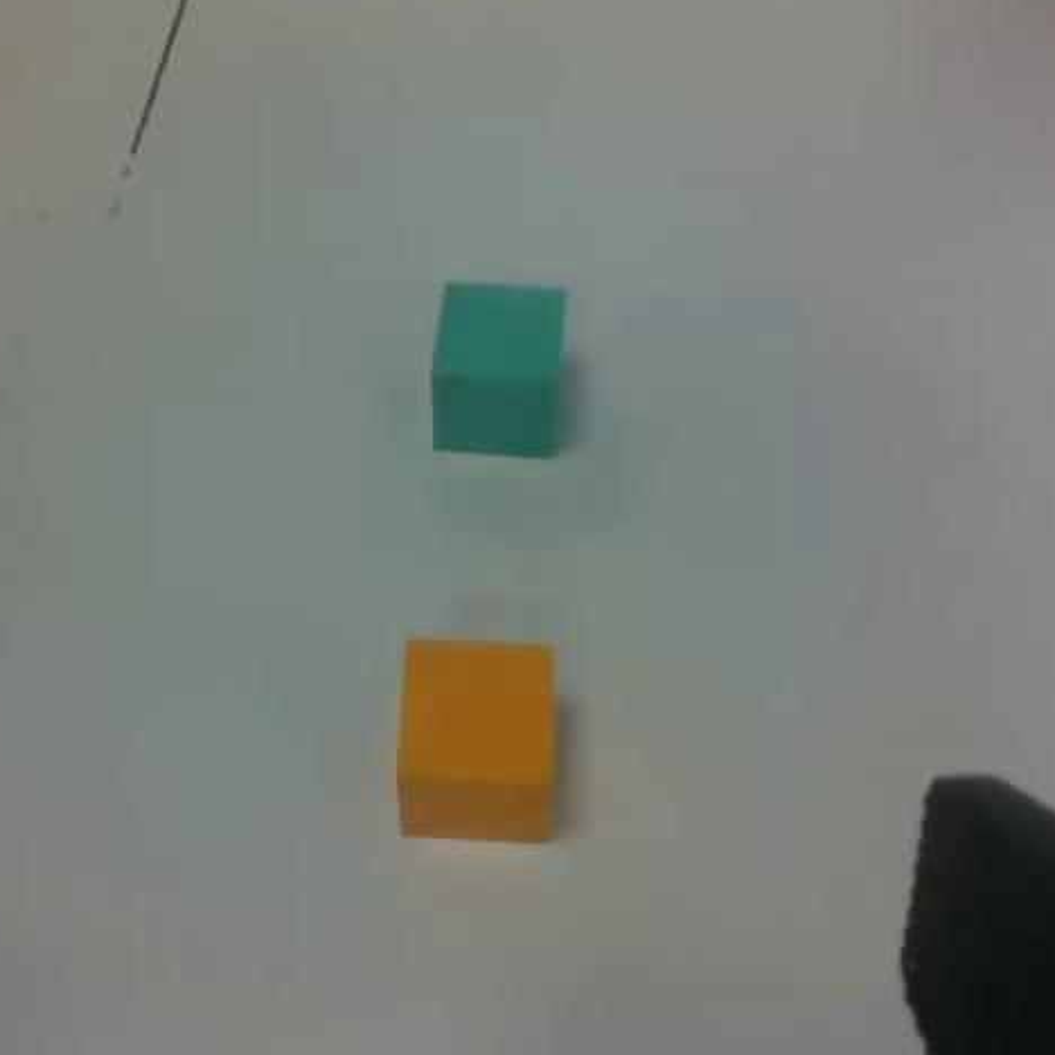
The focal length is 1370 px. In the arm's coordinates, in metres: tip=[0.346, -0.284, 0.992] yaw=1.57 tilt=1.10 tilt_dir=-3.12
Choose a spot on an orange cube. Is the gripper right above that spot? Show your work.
Orange cube: pixel (479, 738)
Going straight down, the gripper lands: below the picture
Offset right in the picture: about 0.027 m
Offset up in the picture: about 0.129 m
Picture right, in the arm's axes = (cos(yaw), sin(yaw)) = (cos(1.57), sin(1.57)) = (0.001, 1.000)
Picture up, in the arm's axes = (-sin(yaw), cos(yaw)) = (-1.000, 0.001)
Move = offset right * picture right + offset up * picture up = 0.027 * (0.001, 1.000) + 0.129 * (-1.000, 0.001) = (-0.129, 0.027) m
New position = tip + move = (0.346, -0.284) + (-0.129, 0.027) = (0.217, -0.257) m
Length of the move = sqrt((-0.129)^2 + 0.027^2) = 0.132 m
Lined up (within 0.02 m)? 0.132 >= 0.02, so no
